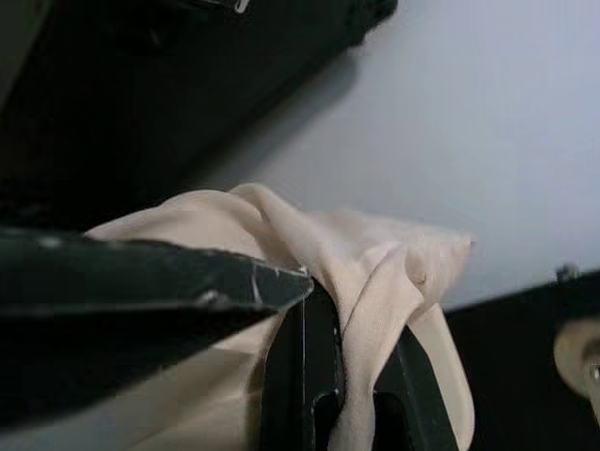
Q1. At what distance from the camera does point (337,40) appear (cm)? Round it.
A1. ~47 cm.

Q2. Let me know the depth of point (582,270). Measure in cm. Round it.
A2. ~36 cm.

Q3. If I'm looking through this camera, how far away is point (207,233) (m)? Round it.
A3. ~0.12 m.

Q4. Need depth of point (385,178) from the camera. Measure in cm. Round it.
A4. ~52 cm.

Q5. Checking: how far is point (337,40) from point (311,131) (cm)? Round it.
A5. ~15 cm.

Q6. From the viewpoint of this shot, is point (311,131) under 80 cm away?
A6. Yes.

